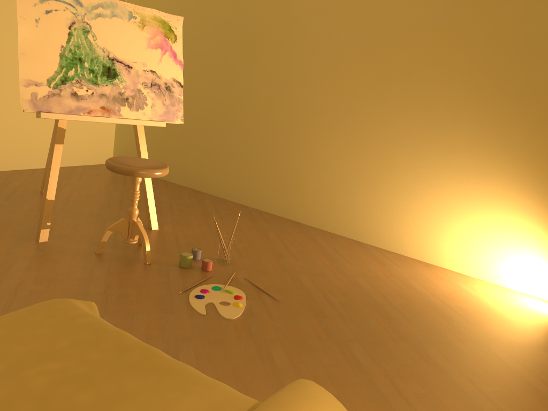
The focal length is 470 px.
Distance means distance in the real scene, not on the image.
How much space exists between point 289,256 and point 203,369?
1491 mm

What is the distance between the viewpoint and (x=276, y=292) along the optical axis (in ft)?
8.63

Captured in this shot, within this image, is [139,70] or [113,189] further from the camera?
[113,189]

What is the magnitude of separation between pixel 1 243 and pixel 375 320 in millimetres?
2100

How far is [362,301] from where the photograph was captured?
2.71 meters

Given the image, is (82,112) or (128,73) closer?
(82,112)

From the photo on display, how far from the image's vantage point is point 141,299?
229 centimetres

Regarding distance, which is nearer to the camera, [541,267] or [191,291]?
[191,291]

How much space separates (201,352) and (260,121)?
2609mm

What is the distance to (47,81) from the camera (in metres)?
2.64

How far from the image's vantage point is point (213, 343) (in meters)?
2.02

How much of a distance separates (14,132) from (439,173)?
3.55 meters

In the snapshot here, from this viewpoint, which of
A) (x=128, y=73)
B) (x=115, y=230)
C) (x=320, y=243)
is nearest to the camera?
(x=115, y=230)

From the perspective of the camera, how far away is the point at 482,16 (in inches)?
127

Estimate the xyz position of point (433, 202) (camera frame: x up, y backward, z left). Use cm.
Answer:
(2, -353, -119)

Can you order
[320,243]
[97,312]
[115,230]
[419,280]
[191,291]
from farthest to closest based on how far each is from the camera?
[320,243] → [419,280] → [115,230] → [191,291] → [97,312]

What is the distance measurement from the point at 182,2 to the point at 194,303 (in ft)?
10.5

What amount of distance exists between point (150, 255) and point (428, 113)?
2.20 metres

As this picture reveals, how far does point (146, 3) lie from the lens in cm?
463

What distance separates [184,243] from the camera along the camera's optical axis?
313 cm

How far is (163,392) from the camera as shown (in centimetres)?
101

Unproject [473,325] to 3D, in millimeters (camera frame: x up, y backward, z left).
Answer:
(-669, -2643, -1113)

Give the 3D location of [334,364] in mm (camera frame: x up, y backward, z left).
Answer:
(-677, -2019, -256)
